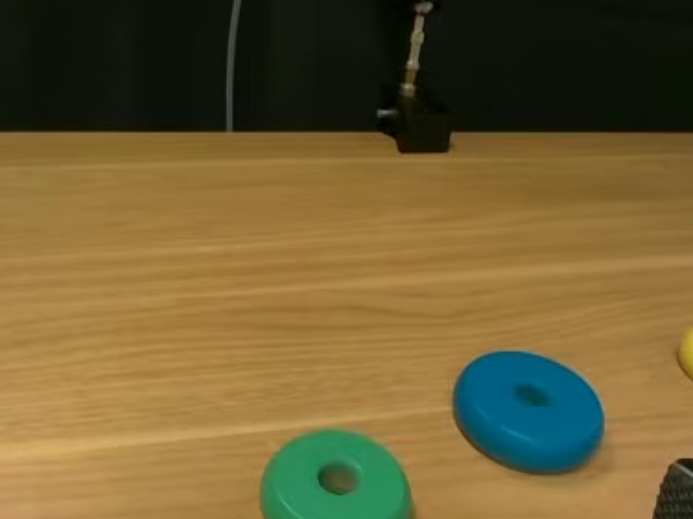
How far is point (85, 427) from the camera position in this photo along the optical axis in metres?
0.303

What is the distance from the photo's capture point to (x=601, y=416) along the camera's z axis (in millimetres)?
327

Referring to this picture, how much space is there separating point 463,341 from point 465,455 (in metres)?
0.086

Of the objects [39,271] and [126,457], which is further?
[39,271]

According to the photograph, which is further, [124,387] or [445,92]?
[445,92]

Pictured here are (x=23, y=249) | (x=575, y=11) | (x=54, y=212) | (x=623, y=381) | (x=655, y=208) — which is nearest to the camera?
(x=623, y=381)

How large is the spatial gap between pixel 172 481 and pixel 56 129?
44.2 centimetres

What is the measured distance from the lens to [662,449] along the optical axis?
1.115ft

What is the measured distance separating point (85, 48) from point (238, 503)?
462 millimetres

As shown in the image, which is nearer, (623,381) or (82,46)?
(623,381)

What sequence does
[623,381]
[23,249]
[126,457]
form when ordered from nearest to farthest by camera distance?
[126,457] → [623,381] → [23,249]

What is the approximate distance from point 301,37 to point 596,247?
0.317 m

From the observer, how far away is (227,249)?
1.463 ft

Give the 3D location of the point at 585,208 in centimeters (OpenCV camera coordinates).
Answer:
(18.2, -3.9, 56.4)

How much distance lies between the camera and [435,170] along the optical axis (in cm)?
59.1

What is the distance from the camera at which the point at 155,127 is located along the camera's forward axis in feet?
2.136

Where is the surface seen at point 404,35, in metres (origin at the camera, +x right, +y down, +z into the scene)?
(0.052, -0.204, 0.659)

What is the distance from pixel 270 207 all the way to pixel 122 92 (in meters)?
0.223

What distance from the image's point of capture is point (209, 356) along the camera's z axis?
356 mm

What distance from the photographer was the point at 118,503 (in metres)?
0.273

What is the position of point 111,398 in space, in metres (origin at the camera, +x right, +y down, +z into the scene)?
(-0.107, 0.063, 0.321)

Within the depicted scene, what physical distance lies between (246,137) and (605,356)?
344 mm

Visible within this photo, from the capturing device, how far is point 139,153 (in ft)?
1.804
